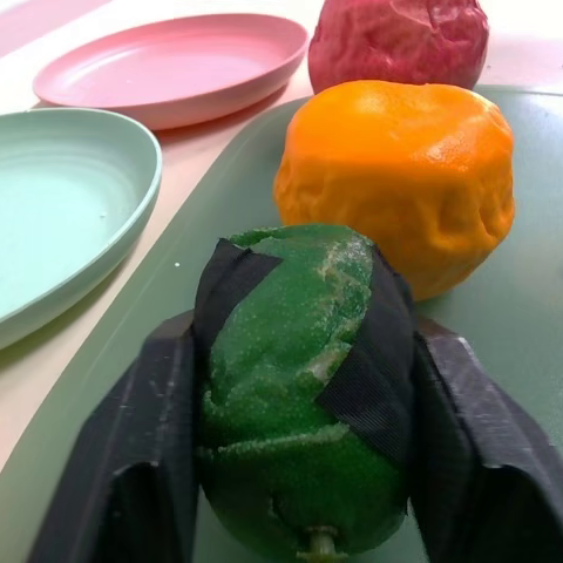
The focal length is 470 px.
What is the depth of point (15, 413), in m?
0.14
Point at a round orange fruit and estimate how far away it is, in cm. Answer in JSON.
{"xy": [401, 163], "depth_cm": 10.8}
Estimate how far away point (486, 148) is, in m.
0.11
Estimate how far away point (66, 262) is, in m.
0.19
